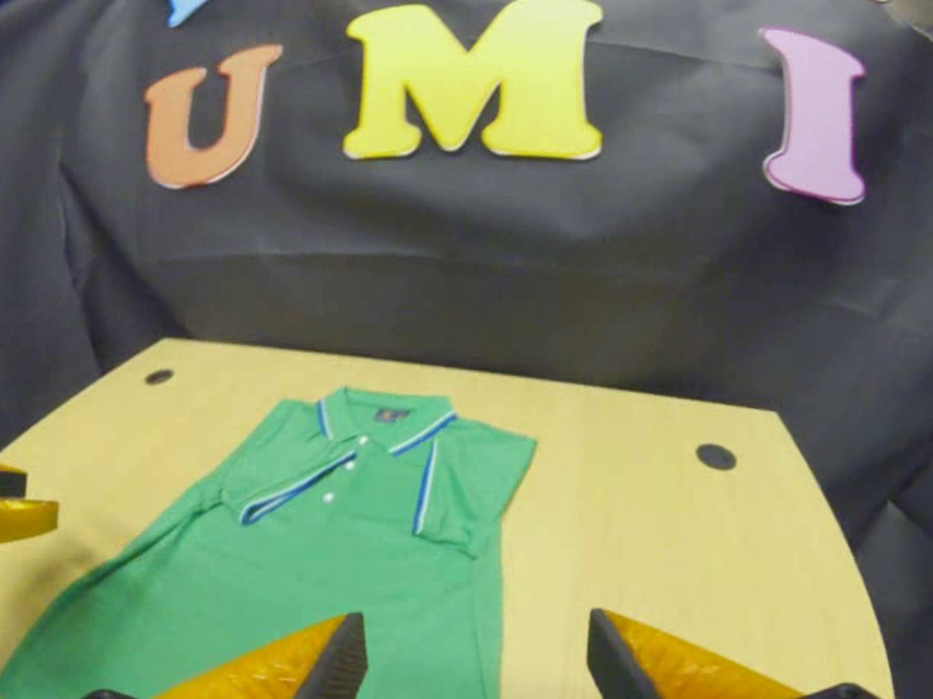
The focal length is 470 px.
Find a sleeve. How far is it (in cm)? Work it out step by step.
Position in the image: (476, 455)
Opposite edges: (424, 469), (511, 500)
Size in pixels = √((511 - 424)² + (500 - 469)²) = 92 px
True size ≈ 9.5 cm
Distance from the camera = focal length · true size / size in pixels = 470 · 9.5 / 92 = 48.5 cm
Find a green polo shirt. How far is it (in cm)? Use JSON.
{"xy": [340, 521], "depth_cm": 41.1}
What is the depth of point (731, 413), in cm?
60.9
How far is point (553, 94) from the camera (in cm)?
43.3
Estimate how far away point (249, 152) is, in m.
0.54
